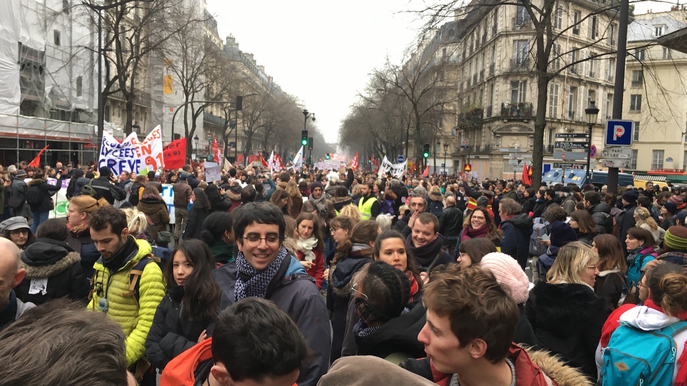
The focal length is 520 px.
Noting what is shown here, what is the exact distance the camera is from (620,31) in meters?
10.1

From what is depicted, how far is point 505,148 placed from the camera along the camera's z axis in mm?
46500

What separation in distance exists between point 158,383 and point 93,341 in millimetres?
4347

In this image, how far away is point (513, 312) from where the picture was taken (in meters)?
1.94

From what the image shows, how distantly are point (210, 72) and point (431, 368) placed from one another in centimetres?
3670

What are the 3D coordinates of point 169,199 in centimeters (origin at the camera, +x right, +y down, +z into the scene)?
(-404, 16, 1215)

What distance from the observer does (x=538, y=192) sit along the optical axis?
1266cm

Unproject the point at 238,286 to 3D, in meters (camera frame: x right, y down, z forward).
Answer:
(-0.60, 0.54, 2.98)

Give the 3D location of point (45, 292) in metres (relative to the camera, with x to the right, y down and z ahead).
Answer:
(-2.24, 0.75, 3.92)

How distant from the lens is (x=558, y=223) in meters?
6.64

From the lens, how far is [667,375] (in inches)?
113

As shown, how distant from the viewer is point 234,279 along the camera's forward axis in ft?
10.4

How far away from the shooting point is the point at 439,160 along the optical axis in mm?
70750

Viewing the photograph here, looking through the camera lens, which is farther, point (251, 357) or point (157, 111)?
point (157, 111)

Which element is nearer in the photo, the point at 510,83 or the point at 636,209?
the point at 636,209

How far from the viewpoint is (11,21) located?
25.7 metres

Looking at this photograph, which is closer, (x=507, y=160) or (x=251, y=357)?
(x=251, y=357)

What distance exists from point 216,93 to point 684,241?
5605cm

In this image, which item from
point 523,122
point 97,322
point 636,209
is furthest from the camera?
point 523,122

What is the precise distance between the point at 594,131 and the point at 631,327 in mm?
50420

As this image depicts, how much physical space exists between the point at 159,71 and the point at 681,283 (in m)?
43.5

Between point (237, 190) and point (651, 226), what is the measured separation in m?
6.96

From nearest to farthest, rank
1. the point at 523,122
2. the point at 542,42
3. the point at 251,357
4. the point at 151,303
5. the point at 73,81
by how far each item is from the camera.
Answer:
1. the point at 251,357
2. the point at 151,303
3. the point at 542,42
4. the point at 73,81
5. the point at 523,122
